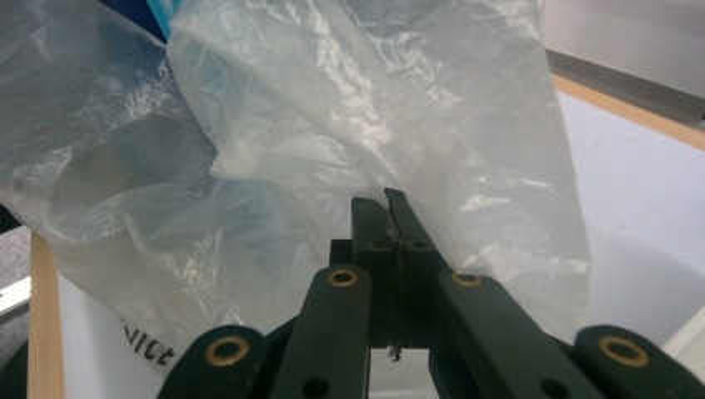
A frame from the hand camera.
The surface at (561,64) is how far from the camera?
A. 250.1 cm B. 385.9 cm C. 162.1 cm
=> C. 162.1 cm
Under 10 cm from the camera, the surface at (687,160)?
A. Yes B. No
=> B. No
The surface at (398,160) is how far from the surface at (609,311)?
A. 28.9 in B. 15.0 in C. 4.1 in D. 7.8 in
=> D. 7.8 in
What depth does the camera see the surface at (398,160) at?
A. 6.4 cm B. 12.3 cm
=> B. 12.3 cm
